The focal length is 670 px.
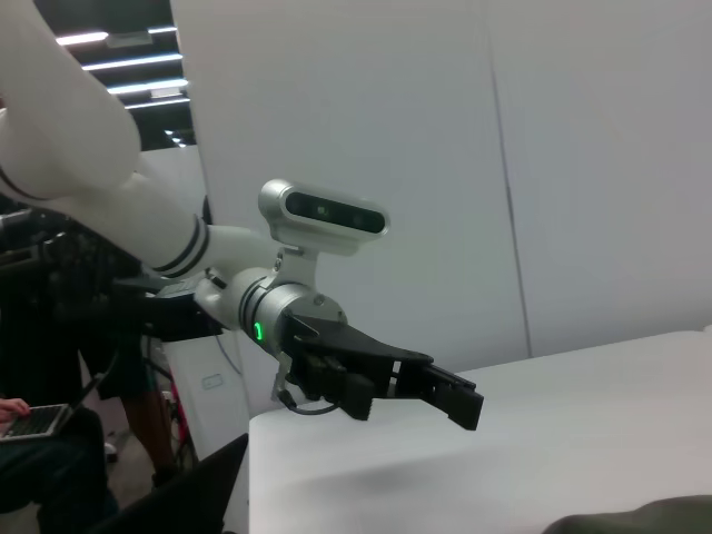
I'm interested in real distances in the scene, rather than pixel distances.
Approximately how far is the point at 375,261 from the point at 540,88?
32.4 centimetres

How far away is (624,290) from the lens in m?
0.962

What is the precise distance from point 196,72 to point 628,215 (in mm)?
614

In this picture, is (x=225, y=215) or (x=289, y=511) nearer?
(x=289, y=511)

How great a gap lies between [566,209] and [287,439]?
0.506 metres

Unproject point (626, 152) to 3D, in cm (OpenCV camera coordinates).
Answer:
(36.5, -16.1, 94.0)

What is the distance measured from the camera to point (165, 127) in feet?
13.622

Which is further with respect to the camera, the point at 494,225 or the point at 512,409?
the point at 494,225

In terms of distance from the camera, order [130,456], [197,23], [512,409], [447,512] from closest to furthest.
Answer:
1. [447,512]
2. [512,409]
3. [197,23]
4. [130,456]

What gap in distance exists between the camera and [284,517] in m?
0.524

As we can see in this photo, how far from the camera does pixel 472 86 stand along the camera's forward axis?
907 mm

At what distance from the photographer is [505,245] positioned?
0.944m

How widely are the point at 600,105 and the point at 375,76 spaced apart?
0.312 meters

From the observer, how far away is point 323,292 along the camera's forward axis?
91.9 centimetres

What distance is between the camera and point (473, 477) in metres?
0.546

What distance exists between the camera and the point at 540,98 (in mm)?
920

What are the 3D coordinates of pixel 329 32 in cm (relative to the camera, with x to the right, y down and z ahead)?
(-4.2, -30.6, 87.5)

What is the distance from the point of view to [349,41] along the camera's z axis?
0.880 metres

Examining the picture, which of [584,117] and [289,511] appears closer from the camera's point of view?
[289,511]

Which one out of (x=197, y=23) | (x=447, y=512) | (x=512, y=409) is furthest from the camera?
(x=197, y=23)

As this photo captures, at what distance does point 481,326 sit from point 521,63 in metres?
0.362

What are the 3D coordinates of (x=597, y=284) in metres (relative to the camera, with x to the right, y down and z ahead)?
(0.333, 0.021, 0.958)

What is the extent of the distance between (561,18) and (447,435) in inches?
23.11
